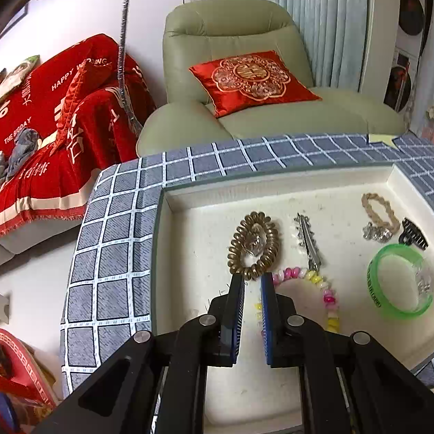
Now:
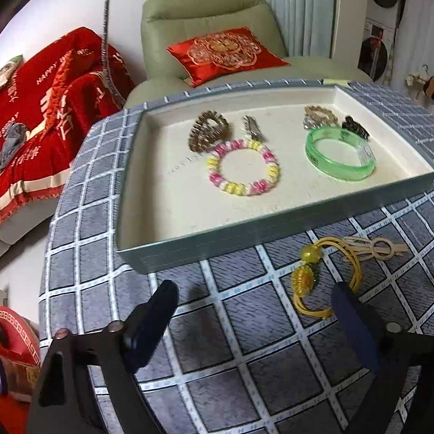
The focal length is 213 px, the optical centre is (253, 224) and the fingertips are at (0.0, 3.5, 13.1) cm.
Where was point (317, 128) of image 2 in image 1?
[381, 245]
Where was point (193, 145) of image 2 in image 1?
[235, 265]
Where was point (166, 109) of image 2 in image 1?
[195, 190]
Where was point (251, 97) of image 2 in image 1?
[300, 178]
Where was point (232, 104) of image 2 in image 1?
[277, 184]
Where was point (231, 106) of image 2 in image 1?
[276, 186]
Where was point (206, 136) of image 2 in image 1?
[252, 257]
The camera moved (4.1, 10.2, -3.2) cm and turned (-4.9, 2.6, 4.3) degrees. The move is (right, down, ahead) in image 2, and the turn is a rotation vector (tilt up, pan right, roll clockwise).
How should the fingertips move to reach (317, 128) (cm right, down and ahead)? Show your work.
In image 1: (381, 245)
Lens distortion: too large to triangulate
Depth ≈ 20.5 cm
Right of the camera ≈ 6.9 cm
Down from the camera ≈ -10.3 cm
From the fingertips = (right, down, depth) - fingertips = (6.9, -10.3, 20.5) - (0.0, 3.5, 13.1) = (6.9, -13.8, 7.4) cm
Between the fingers? no
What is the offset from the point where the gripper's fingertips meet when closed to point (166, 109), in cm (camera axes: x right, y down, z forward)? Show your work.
In image 1: (195, 190)
Lens distortion: too large to triangulate
Depth ≈ 22.8 cm
Right of the camera ≈ -11.2 cm
Down from the camera ≈ -14.8 cm
From the fingertips = (right, down, depth) - fingertips = (-11.2, -14.8, 22.8) - (0.0, 3.5, 13.1) = (-11.2, -18.3, 9.7) cm
Between the fingers? no
